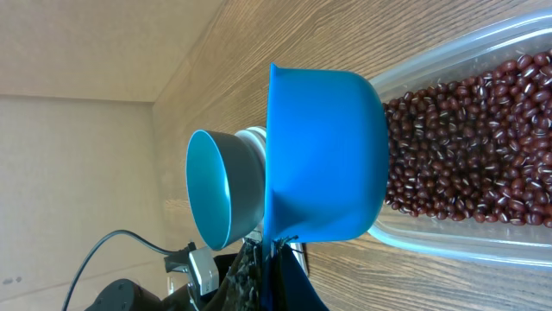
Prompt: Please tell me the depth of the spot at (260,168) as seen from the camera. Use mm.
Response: around 361 mm

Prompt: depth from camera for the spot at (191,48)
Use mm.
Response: around 675 mm

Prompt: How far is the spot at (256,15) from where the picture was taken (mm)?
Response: around 430 mm

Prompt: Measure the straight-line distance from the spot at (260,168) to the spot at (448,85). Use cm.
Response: around 23.2 cm

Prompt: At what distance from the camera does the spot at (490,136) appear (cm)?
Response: around 16.9 cm

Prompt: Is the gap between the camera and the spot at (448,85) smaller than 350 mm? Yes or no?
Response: yes

